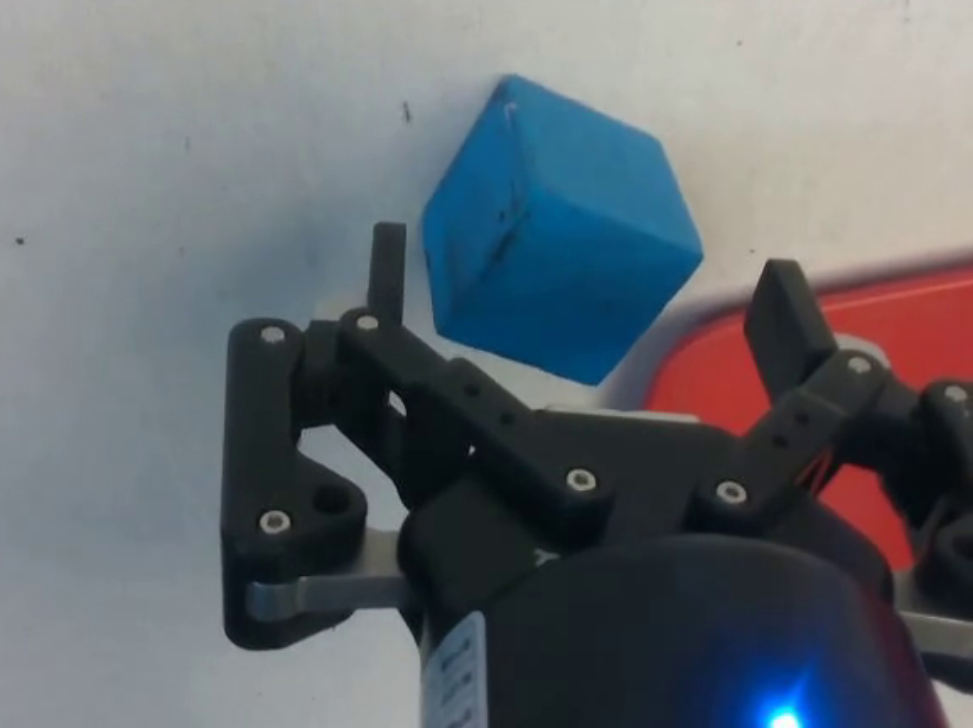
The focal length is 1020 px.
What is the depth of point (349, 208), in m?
0.285
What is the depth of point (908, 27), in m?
0.258
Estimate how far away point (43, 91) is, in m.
0.253
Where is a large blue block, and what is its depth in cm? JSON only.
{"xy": [562, 240], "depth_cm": 23.1}
